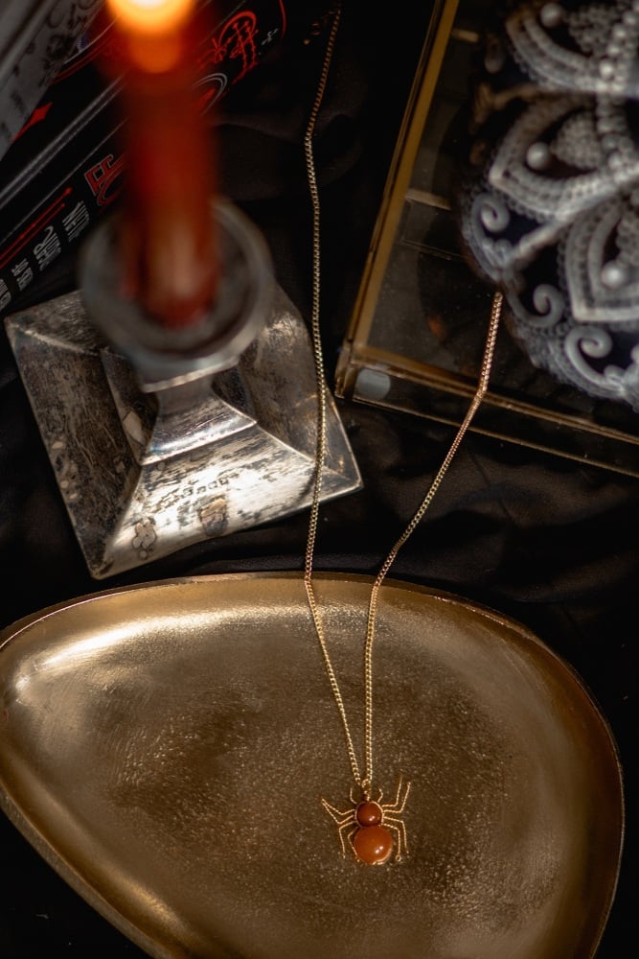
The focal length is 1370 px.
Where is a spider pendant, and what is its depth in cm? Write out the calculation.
Pixel: (373, 827)
Endpoints: (337, 827), (404, 826)
Size in pixels = √((404 − 337)² + (827 − 826)²) = 67 px
Physical size ≈ 1.8 cm
Depth = focal length × physical size / size in pixels = 1370 × 1.8 / 67 = 36.8 cm
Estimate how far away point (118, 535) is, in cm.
37.5
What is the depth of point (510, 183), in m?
0.32
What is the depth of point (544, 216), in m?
0.31
